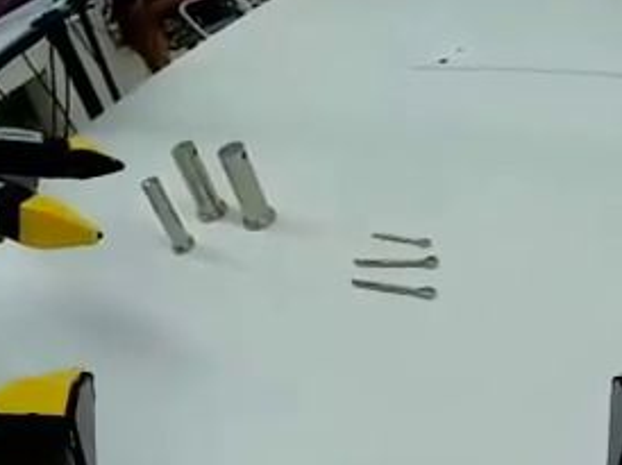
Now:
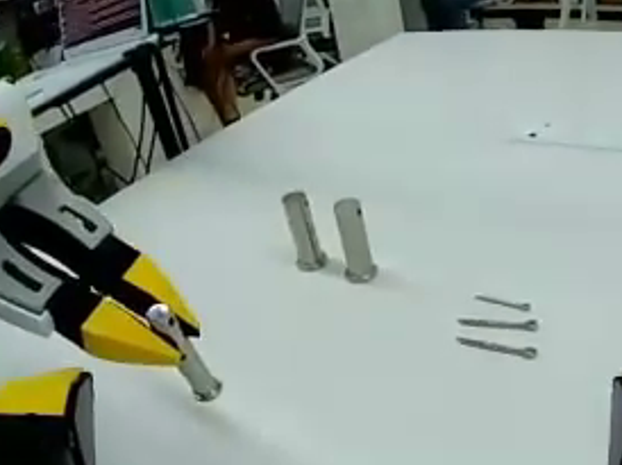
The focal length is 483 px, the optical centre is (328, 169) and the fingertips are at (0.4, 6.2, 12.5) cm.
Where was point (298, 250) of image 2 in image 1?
[196, 201]
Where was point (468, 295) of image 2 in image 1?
[365, 234]
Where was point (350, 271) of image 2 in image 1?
[247, 218]
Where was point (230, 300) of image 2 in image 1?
[128, 260]
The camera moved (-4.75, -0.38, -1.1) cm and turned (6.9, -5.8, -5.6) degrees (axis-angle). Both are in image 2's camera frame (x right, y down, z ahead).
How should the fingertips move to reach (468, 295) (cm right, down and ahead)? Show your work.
Same point in image 1: (365, 234)
Lens distortion: too large to triangulate
Depth: about 32.1 cm
Right of the camera: about 9.8 cm
Down from the camera: about 8.8 cm
From the fingertips = (right, down, depth) - fingertips = (9.8, 8.8, 32.1) - (0.4, 6.2, 12.5) = (9.4, 2.6, 19.6) cm
Between the fingers? no
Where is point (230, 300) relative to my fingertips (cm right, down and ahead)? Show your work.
Same point in image 1: (128, 260)
Lens distortion: too large to triangulate
Depth: about 37.1 cm
Right of the camera: about -7.9 cm
Down from the camera: about 10.5 cm
From the fingertips = (right, down, depth) - fingertips = (-7.9, 10.5, 37.1) - (0.4, 6.2, 12.5) = (-8.3, 4.3, 24.6) cm
Between the fingers? no
